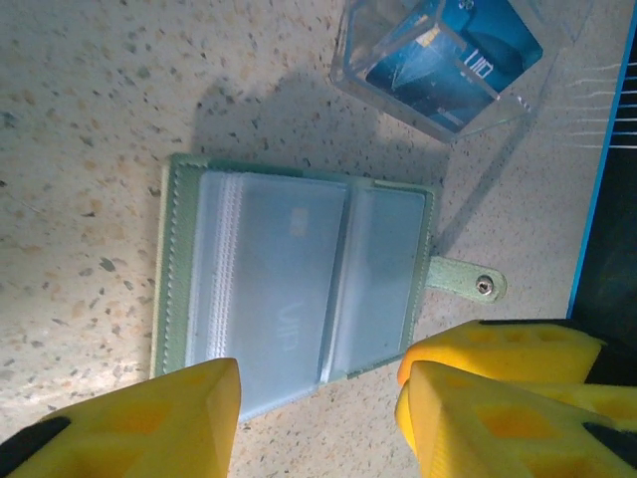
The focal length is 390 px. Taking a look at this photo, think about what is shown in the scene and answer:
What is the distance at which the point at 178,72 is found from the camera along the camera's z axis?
0.120 metres

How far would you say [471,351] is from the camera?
130mm

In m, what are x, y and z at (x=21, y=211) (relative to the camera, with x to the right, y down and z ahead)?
(-0.077, -0.007, 0.100)

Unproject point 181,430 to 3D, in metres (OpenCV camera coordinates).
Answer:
(-0.022, 0.031, 0.061)

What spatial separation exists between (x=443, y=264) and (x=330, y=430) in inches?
4.65

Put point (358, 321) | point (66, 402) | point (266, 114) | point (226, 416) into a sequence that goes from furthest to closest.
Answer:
point (358, 321) > point (266, 114) > point (66, 402) > point (226, 416)

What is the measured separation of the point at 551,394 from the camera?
10.0 cm

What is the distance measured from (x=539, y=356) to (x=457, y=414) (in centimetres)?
7.9

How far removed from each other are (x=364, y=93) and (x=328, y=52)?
0.078 feet

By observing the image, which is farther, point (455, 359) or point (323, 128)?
point (323, 128)

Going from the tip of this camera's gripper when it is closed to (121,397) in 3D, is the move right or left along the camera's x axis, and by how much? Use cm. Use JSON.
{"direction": "left", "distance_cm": 3.8}

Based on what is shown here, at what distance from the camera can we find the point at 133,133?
0.376 ft

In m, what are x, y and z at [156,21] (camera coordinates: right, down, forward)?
(-0.048, -0.064, 0.113)

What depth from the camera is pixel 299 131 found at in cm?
15.7

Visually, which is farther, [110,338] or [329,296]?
[329,296]

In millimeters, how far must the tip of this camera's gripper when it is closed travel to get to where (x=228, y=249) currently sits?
58

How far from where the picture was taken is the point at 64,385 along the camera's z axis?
4.52 inches

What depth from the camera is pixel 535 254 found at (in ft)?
1.291

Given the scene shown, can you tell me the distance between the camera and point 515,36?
17.1cm

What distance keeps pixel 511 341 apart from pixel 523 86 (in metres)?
0.238

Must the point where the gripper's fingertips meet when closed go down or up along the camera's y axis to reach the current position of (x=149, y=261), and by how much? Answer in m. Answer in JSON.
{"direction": "up", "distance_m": 0.027}

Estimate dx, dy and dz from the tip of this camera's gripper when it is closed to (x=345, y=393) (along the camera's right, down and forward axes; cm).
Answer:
(1.4, 5.1, 12.0)

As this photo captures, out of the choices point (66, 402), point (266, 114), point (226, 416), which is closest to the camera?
point (226, 416)

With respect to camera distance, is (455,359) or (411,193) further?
(411,193)

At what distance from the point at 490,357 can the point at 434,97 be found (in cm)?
12.2

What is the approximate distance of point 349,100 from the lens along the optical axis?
0.173m

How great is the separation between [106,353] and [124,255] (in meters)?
0.032
